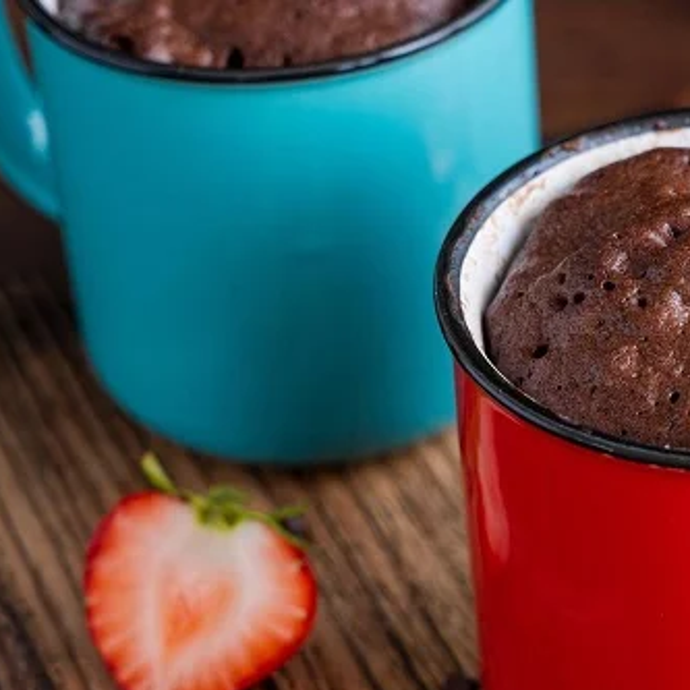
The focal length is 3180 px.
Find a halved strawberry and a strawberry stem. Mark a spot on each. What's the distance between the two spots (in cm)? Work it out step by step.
Halved strawberry: at (195, 595), depth ≈ 47.8 cm
Strawberry stem: at (222, 504), depth ≈ 48.3 cm
Offset in the image plane ≈ 1.4 cm
Depth offset = 48.3 − 47.8 = 0.5 cm
Straight-line distance = √(offset in the image plane² + depth offset²) = √(1.4² + 0.5²) = 1.5 cm
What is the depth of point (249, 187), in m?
0.493
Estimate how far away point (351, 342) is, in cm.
51.3
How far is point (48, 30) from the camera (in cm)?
48.7
